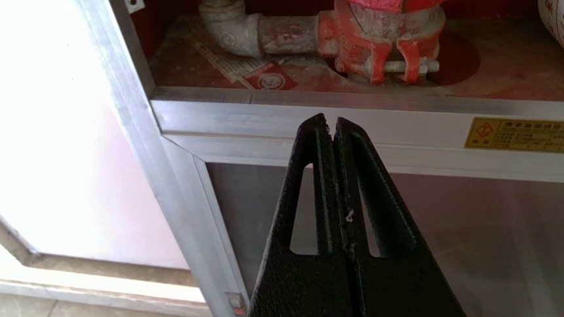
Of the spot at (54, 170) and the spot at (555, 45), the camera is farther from the spot at (54, 170).
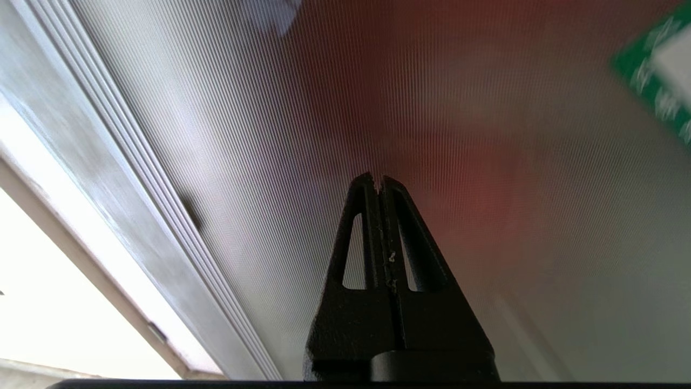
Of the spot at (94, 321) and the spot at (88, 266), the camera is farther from the spot at (94, 321).
